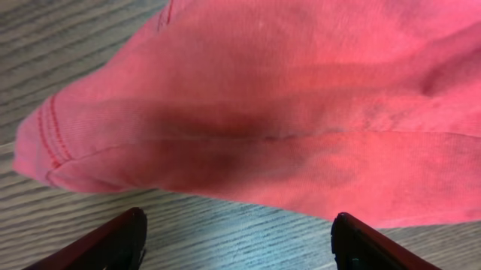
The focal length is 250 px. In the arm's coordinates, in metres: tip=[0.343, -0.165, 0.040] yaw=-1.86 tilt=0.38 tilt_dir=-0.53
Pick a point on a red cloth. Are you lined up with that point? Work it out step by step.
Red cloth: at (293, 105)
Where the gripper would land: (231, 187)
Error right in the image: about 0.034 m
Error up in the image: about 0.048 m
Image right, in the arm's axes = (cos(yaw), sin(yaw)) = (cos(-1.86), sin(-1.86)) = (-0.285, -0.958)
Image up, in the arm's axes = (-sin(yaw), cos(yaw)) = (0.958, -0.285)
Move = error right * image right + error up * image up = 0.034 * (-0.285, -0.958) + 0.048 * (0.958, -0.285) = (0.036, -0.046) m
Goal = tip + move = (0.343, -0.165) + (0.036, -0.046) = (0.379, -0.211) m
Length of the move = sqrt(0.036^2 + (-0.046)^2) = 0.058 m
Lined up (within 0.02 m)? 0.058 >= 0.02, so no
